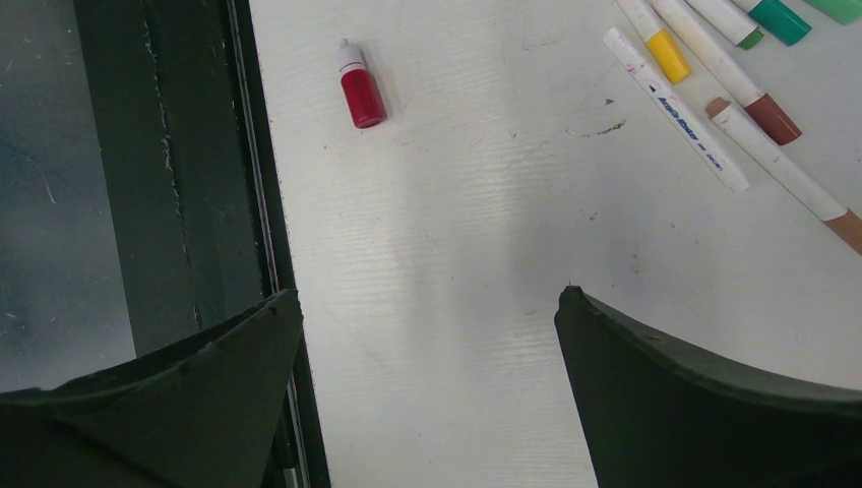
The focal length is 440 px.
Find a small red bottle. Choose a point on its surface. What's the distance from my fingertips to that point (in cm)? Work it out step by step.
Where the fingertips would meet: pixel (428, 300), depth ≈ 14.9 cm
Small red bottle: pixel (357, 81), depth ≈ 28.3 cm
Forward = object depth - fingertip depth = 28.3 - 14.9 = 13.4 cm
Right of the fingertips ≈ -4.7 cm
Down from the fingertips ≈ -12.5 cm
Distance = √(forward² + right² + down²) = √(13.4² + (-4.7)² + (-12.5)²) = 18.9 cm
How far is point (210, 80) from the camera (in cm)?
32.9
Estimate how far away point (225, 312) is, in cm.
34.5
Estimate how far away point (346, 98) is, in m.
0.290
